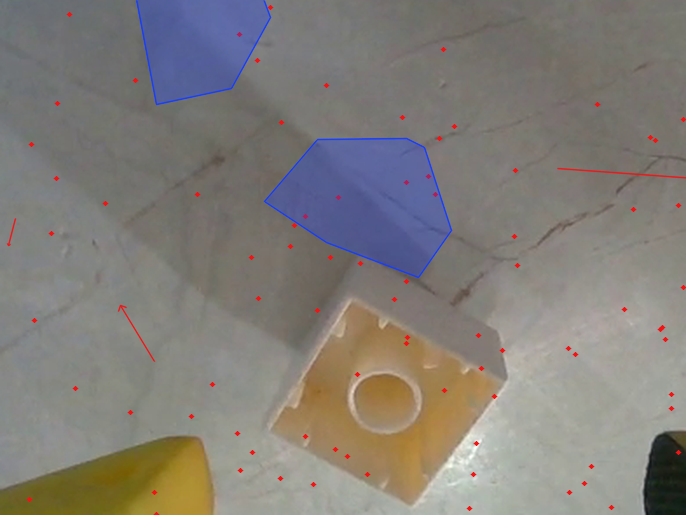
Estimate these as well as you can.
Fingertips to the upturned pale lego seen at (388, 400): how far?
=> 29 mm
